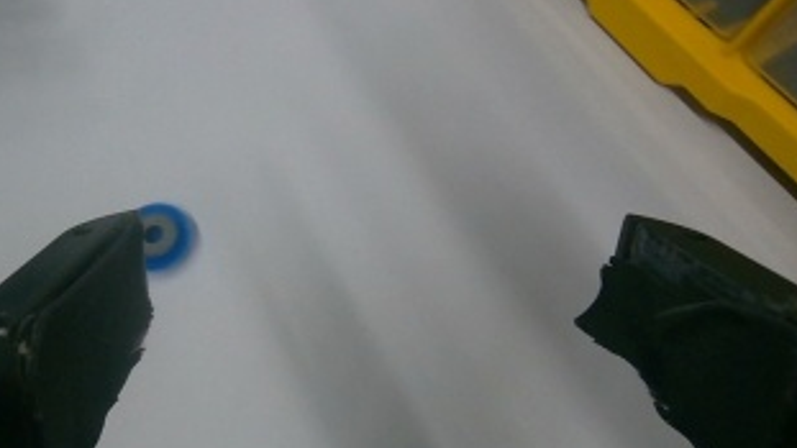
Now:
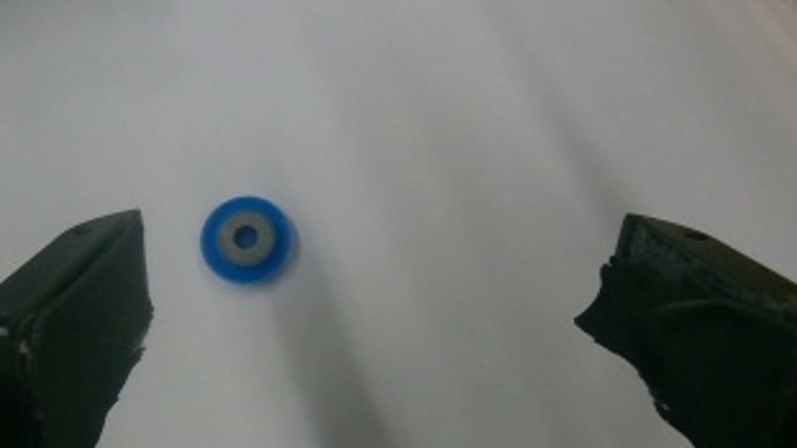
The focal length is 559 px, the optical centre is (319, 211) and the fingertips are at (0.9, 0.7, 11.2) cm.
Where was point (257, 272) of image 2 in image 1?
[161, 262]
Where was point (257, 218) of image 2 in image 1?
[164, 220]
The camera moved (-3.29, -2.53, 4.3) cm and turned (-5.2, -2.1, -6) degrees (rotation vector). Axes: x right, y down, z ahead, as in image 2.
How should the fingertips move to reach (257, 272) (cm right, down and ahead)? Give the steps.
In image 1: (161, 262)
Lens distortion: small
With the camera's turn undone = (161, 262) rotated by (5.2, 2.1, 6) degrees = (182, 195)
Parallax in y = 195 - 272 = -77 px
Pixels from centre = 195 - 211 = -16 px
Depth = (focal length * move down - pixels from centre * move ahead) / parallax = (559 * (-2.53) - (-16) * 4.3) / (-77) = (-1414.27 - (-68.8)) / (-77) = -1345.47 / (-77) = 17.5 cm
Right of the camera = (x - centre x) * depth / focal length = (257 - 319) * 17.5 / 559 = -1.9 cm
Down from the camera = (y - centre y) * depth / focal length = (272 - 211) * 17.5 / 559 = 1.9 cm
From the fingertips = (right, down, depth) - fingertips = (-1.9, 1.9, 17.5) - (0.9, 0.7, 11.2) = (-2.8, 1.2, 6.3) cm
Would the fingertips close on that exact spot? no
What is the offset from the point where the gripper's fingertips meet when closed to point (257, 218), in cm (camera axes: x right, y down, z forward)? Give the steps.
In image 1: (164, 220)
Lens distortion: small
With the camera's turn undone = (164, 220) rotated by (5.2, 2.1, 6) degrees = (188, 154)
Parallax in x = 188 - 257 = -69 px
Pixels from centre = 188 - 319 = -131 px
Depth = (focal length * move right - pixels from centre * move ahead) / parallax = (559 * (-3.29) - (-131) * 4.3) / (-69) = (-1839.11 - (-563.3)) / (-69) = -1275.81 / (-69) = 18.5 cm
Right of the camera = (x - centre x) * depth / focal length = (257 - 319) * 18.5 / 559 = -2.1 cm
Down from the camera = (y - centre y) * depth / focal length = (218 - 211) * 18.5 / 559 = 0.2 cm
From the fingertips = (right, down, depth) - fingertips = (-2.1, 0.2, 18.5) - (0.9, 0.7, 11.2) = (-3.0, -0.5, 7.3) cm
Would the fingertips close on that exact spot? no
